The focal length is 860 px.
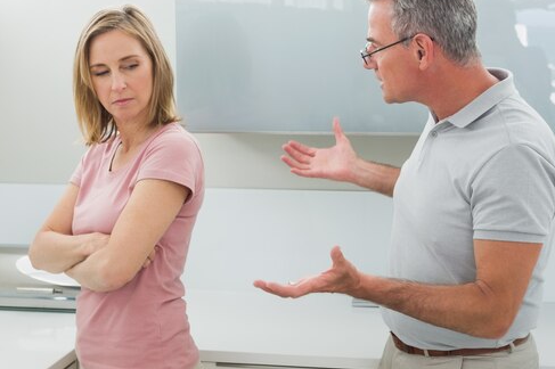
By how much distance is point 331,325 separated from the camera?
8.21 ft

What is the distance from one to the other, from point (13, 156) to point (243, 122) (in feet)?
3.28

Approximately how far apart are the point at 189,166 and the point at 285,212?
1039 millimetres

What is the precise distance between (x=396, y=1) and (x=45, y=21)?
1566 millimetres

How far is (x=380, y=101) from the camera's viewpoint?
7.83 ft

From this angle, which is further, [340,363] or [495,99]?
[340,363]

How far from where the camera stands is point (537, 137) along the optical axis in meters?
1.67

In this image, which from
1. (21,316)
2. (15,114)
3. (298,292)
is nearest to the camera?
(298,292)

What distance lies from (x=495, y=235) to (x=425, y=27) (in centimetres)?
44

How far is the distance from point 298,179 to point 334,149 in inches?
23.9

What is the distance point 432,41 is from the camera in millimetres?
1736

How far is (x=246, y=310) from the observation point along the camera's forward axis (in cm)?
266

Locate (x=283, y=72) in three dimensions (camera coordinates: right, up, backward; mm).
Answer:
(16, 314, -2415)

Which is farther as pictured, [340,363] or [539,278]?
[340,363]

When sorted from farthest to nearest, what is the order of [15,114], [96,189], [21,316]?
[15,114] > [21,316] > [96,189]

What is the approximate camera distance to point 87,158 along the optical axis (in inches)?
81.7

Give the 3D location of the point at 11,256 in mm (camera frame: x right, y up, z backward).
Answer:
(-805, -219, -2630)

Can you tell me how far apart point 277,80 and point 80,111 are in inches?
24.1

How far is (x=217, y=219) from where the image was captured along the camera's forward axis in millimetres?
2904

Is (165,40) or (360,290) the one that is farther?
(165,40)

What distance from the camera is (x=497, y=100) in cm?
175

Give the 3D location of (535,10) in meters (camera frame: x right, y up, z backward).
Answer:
(0.69, 0.47, -2.31)

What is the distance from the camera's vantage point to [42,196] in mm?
2994
